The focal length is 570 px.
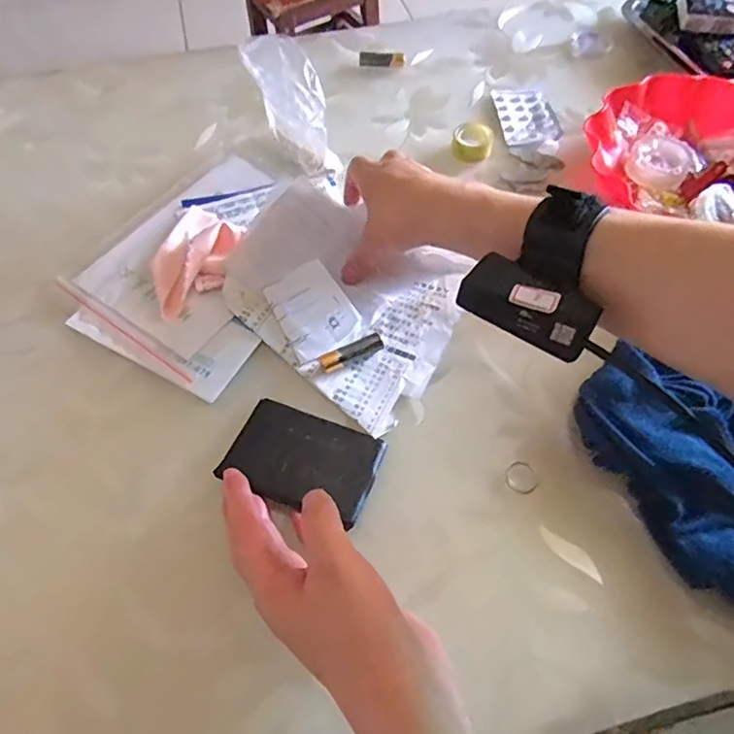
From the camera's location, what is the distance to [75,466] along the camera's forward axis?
377mm

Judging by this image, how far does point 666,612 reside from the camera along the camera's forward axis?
334mm

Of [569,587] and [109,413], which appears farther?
[109,413]

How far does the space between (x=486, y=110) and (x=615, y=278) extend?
35.5cm

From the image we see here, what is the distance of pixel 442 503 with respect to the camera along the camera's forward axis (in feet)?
1.20

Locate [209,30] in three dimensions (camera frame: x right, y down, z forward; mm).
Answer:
(-531, -1132, 1924)

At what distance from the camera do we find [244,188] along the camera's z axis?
0.51 m

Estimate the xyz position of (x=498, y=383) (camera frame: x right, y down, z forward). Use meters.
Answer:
(0.095, 0.012, 0.413)

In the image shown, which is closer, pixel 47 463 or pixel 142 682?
pixel 142 682

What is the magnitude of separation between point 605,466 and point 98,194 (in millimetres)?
474

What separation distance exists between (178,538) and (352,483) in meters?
0.11

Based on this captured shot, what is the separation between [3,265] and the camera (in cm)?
46.1

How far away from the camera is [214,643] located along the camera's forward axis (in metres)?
0.32

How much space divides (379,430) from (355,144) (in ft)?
1.00

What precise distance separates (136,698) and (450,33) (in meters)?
0.70

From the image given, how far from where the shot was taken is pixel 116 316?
1.451 feet

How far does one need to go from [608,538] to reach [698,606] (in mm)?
59

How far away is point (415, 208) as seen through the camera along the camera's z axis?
0.37m

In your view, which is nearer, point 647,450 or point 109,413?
point 647,450

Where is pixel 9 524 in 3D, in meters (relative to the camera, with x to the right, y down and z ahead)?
(-0.221, 0.097, 0.352)

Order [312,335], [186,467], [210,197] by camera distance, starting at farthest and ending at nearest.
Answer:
[210,197]
[312,335]
[186,467]

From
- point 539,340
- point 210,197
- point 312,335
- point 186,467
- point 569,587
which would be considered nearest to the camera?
point 539,340

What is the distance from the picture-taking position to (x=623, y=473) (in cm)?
36.3
